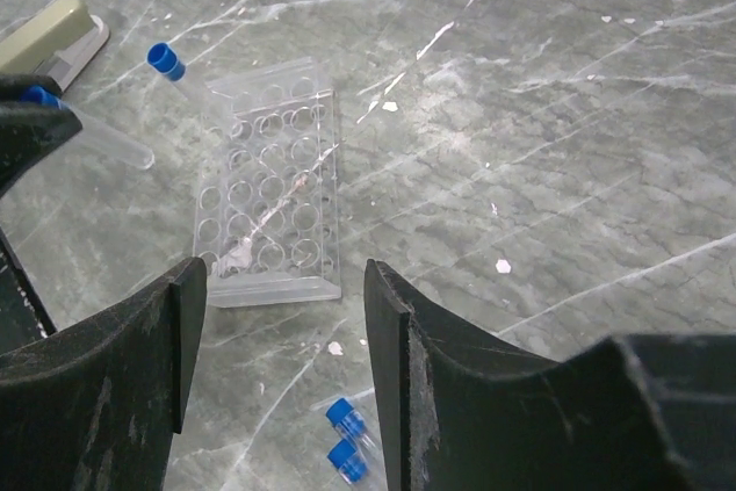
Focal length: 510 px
[request] Give the lateral move that would center the gripper on the bright blue cap at [163, 58]. Answer in millimetres. Number only. Count right as positive.
[reply] -66
